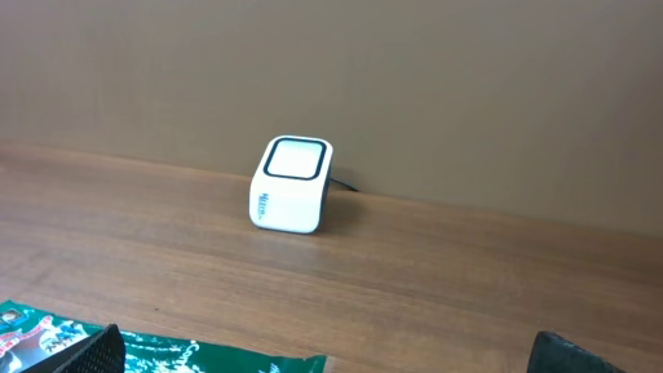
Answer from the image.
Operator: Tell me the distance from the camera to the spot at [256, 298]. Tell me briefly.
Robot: The spot at [256, 298] is at a depth of 40.3 centimeters.
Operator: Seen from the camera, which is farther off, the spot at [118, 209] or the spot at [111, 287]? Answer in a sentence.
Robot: In this photo, of the spot at [118, 209] and the spot at [111, 287], the more distant one is the spot at [118, 209].
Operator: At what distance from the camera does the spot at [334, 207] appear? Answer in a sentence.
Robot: The spot at [334, 207] appears at a camera distance of 59.9 centimeters.
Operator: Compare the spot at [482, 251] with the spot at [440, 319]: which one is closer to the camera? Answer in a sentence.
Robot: Depth-wise, of the spot at [482, 251] and the spot at [440, 319], the nearer is the spot at [440, 319].
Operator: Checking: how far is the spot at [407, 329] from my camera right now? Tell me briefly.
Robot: The depth of the spot at [407, 329] is 37.6 centimeters.
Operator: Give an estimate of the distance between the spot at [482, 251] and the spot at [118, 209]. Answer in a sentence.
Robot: Taking depth into account, the spot at [482, 251] and the spot at [118, 209] are 47.4 centimeters apart.
